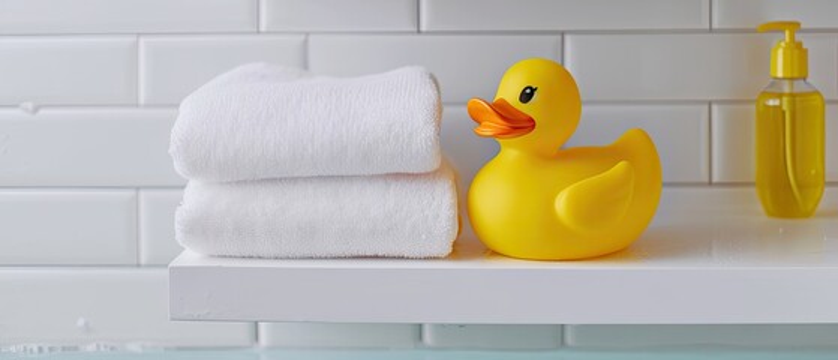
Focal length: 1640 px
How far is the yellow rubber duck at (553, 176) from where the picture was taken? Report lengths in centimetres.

Approximately 136.4 cm.

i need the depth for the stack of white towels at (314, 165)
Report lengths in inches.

Approximately 53.4 in.

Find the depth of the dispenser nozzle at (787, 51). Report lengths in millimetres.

Approximately 1526 mm.

